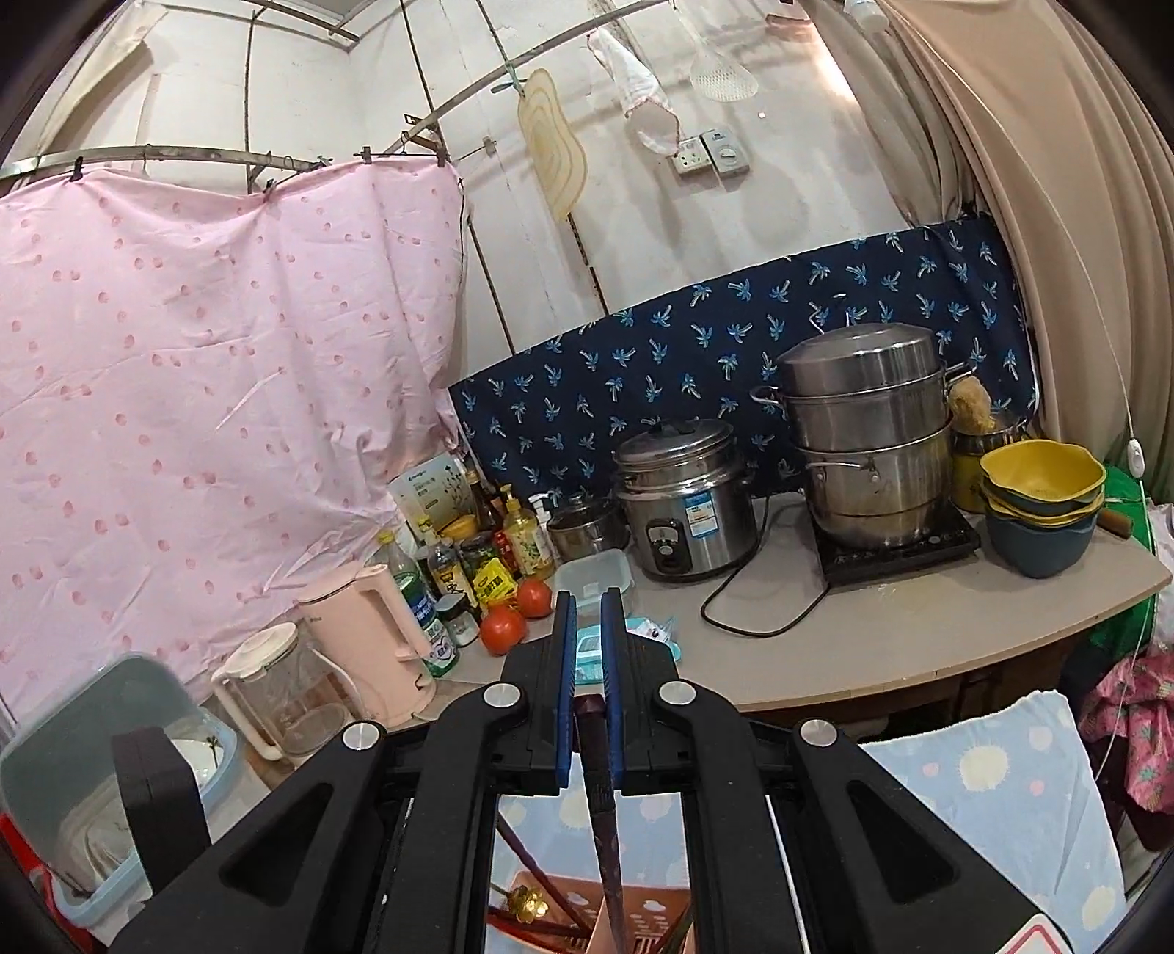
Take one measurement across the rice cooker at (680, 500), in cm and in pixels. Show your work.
Real size ≈ 22.7 cm
Opposite edges: (627, 517), (746, 479)
Size in pixels = √((746 − 627)² + (517 − 479)²) = 125 px
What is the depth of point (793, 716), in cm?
48.5
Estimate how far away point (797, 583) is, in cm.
69.6
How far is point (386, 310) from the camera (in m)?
0.92
